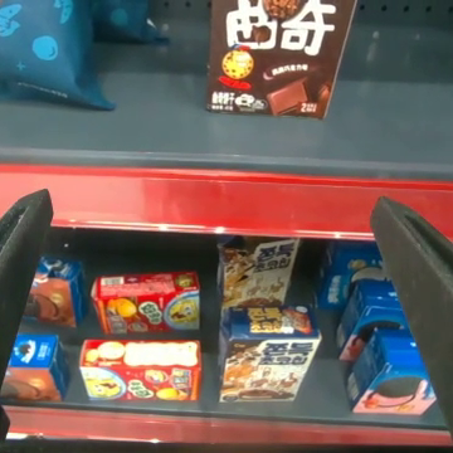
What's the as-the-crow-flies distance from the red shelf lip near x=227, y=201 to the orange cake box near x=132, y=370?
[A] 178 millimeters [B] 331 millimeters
B
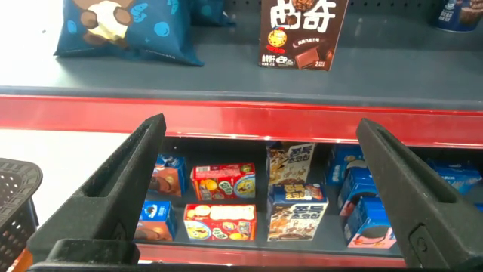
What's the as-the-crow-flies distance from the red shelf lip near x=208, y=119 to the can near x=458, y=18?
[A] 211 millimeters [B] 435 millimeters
B
